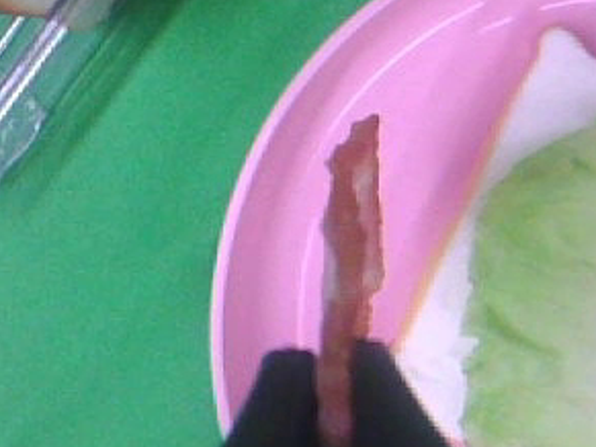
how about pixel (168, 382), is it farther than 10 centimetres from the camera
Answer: yes
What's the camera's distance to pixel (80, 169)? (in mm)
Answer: 291 millimetres
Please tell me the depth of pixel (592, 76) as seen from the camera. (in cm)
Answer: 25.1 centimetres
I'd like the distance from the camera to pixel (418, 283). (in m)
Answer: 0.264 metres
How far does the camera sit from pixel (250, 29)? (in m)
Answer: 0.282 metres
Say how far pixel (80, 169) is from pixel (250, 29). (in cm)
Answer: 6.3 centimetres
